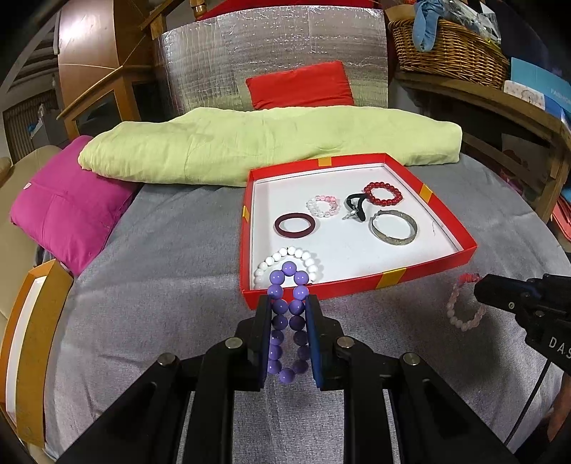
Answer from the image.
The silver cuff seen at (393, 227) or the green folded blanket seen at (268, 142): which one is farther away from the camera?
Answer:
Between the silver cuff seen at (393, 227) and the green folded blanket seen at (268, 142), the one lying at greater depth is the green folded blanket.
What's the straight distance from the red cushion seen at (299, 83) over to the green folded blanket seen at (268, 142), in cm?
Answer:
In the real scene, the red cushion seen at (299, 83) and the green folded blanket seen at (268, 142) are separated by 55.6cm, point to point.
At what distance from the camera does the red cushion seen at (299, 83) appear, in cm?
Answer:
Measured from the camera, the red cushion seen at (299, 83) is 69.4cm away.
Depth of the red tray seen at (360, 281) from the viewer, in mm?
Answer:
Measured from the camera, the red tray seen at (360, 281) is 184mm away.
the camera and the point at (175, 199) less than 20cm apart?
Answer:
No
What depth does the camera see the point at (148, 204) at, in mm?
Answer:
The point at (148, 204) has a depth from the camera of 386mm.
